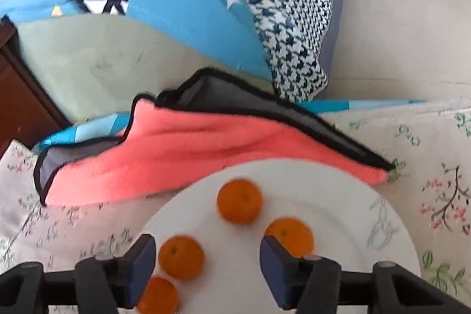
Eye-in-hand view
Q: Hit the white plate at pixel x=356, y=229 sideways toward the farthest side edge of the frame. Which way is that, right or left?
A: left
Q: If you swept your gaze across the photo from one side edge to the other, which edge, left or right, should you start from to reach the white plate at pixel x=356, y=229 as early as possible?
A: right
